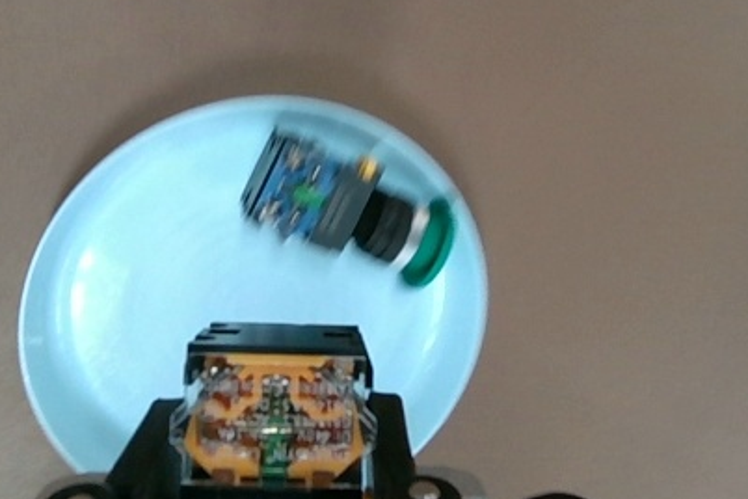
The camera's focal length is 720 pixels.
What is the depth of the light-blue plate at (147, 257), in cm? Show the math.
Actual size ≈ 17.9 cm
Edges: (25, 293), (484, 265)
Size in the image = √((484 - 25)² + (293 - 265)²) = 460 px
Depth = focal length × actual size / size in the image = 720 × 17.9 / 460 = 28.0 cm
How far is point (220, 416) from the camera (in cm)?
13.6
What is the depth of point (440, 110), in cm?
29.9
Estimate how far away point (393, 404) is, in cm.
15.5
